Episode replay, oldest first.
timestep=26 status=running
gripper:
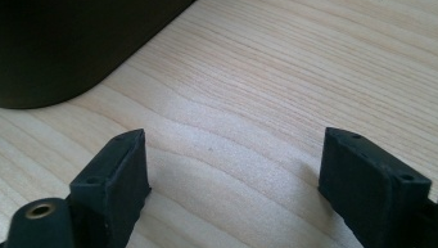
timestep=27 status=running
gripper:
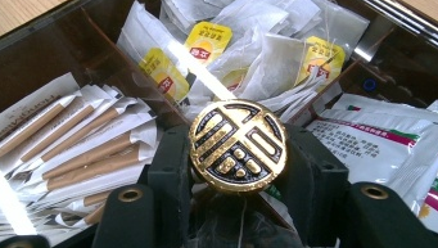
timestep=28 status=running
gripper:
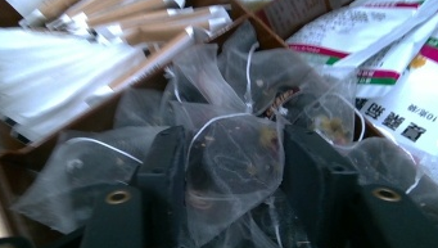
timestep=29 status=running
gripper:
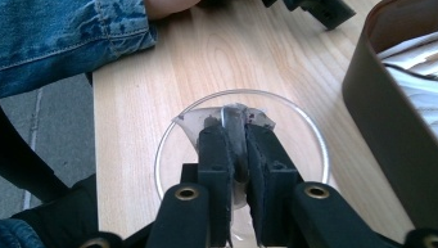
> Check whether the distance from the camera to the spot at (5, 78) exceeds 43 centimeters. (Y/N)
N
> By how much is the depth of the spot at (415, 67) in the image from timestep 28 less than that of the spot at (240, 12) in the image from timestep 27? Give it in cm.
2.9
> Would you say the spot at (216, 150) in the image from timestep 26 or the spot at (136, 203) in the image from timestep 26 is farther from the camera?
spot at (216, 150) in the image from timestep 26
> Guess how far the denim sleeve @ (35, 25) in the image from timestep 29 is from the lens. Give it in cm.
22.5
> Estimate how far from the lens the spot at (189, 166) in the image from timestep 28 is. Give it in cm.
9.0
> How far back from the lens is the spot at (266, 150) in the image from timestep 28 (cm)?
9.1
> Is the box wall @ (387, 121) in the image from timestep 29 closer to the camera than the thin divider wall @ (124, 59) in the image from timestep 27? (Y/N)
N
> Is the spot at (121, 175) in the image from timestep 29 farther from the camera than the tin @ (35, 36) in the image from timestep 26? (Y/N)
Y
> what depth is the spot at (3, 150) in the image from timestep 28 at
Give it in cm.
10.4
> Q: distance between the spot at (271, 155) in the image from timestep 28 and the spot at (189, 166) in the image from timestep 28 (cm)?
2.7
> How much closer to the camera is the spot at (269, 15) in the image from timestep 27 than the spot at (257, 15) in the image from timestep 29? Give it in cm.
13.4
